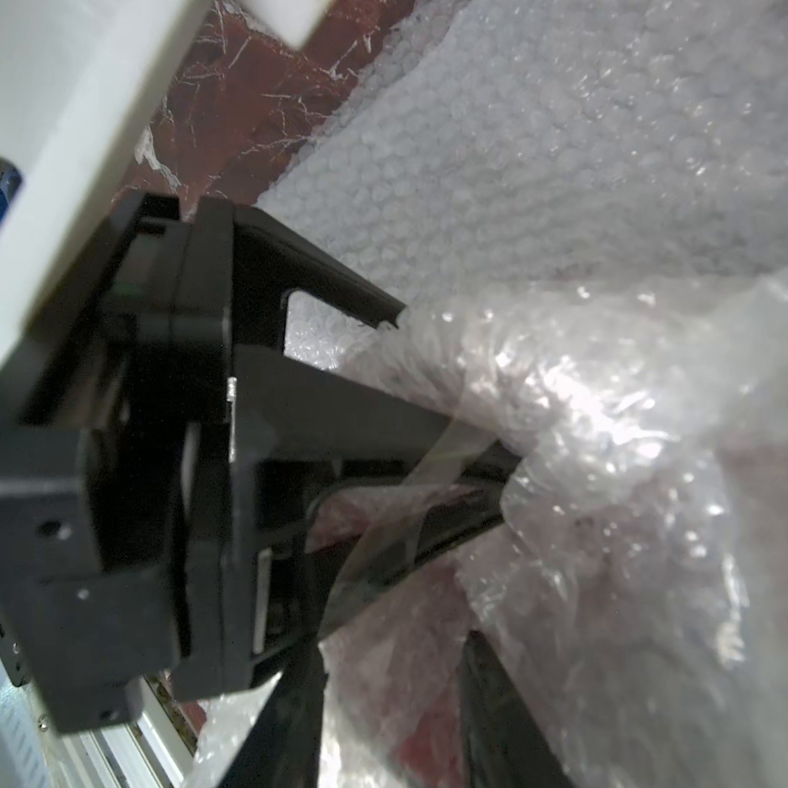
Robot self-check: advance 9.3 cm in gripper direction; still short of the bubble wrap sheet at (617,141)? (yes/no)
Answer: yes
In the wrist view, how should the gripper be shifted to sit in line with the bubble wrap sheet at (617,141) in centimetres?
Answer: 8.2 cm right and 9.2 cm up, roughly.
